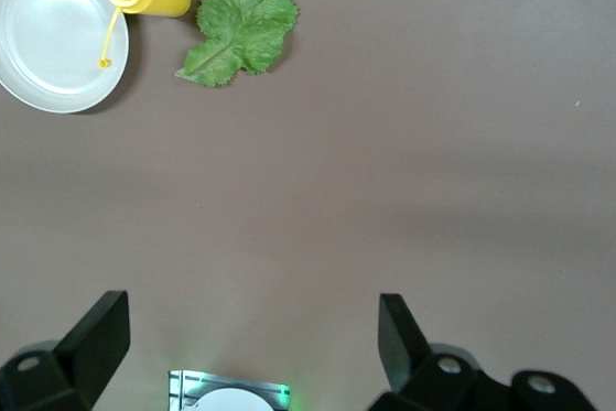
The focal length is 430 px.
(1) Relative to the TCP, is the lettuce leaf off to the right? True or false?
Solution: False.
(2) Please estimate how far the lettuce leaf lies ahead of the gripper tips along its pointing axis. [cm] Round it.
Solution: 38 centimeters.
